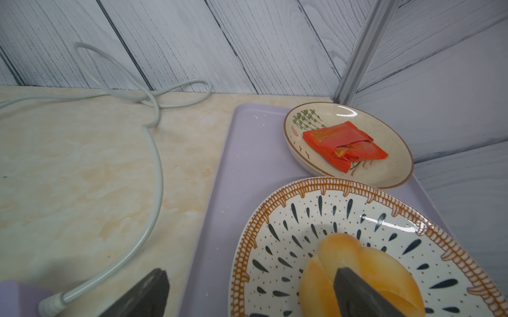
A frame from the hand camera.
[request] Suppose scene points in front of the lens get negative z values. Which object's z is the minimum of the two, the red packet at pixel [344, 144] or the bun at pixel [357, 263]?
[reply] The red packet.
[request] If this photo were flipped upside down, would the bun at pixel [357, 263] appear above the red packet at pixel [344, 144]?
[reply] Yes.
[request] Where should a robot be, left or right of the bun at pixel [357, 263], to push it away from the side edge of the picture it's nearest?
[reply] Right.
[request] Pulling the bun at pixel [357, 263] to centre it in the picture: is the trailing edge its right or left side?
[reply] Right.
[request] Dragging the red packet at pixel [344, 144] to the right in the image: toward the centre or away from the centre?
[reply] Away from the centre.
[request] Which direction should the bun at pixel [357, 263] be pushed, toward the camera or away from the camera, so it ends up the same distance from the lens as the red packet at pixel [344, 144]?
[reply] Away from the camera.
